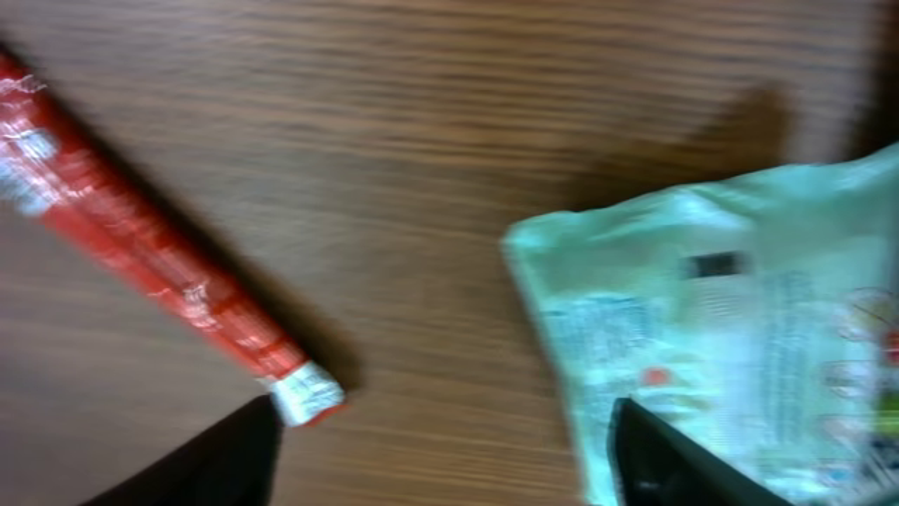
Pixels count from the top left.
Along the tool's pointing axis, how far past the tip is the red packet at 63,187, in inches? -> 1.8 in ahead.
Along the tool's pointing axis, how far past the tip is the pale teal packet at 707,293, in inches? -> 1.0 in ahead.
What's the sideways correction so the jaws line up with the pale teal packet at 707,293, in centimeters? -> Probably 6.5 cm right.
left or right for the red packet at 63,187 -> Confirmed: left.
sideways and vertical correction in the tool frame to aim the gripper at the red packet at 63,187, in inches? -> You'd move 4.1 in left and 1.4 in up.
